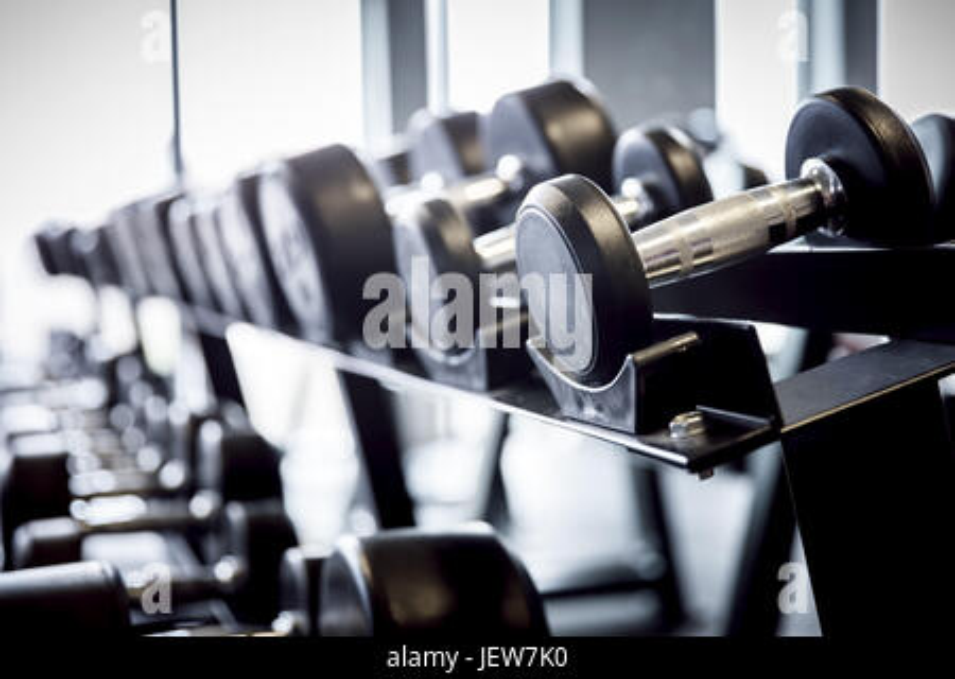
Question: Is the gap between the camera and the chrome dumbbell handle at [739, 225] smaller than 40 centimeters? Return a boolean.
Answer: False

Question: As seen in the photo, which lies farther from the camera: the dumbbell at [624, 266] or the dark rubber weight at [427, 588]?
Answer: dark rubber weight

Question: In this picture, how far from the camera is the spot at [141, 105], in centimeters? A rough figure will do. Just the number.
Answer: 133

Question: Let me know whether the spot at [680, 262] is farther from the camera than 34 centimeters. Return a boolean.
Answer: True

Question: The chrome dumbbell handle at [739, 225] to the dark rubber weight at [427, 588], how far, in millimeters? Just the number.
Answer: 316

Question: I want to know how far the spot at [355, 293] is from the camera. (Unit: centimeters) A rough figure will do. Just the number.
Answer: 114

